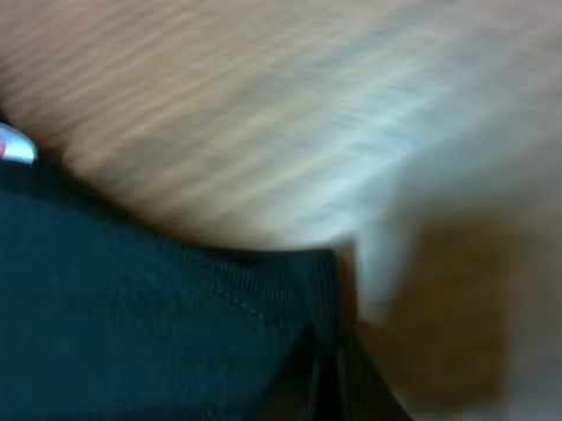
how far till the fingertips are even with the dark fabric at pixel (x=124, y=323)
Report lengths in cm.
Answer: 2.2cm
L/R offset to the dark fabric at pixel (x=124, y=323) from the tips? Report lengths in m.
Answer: 0.065m to the left
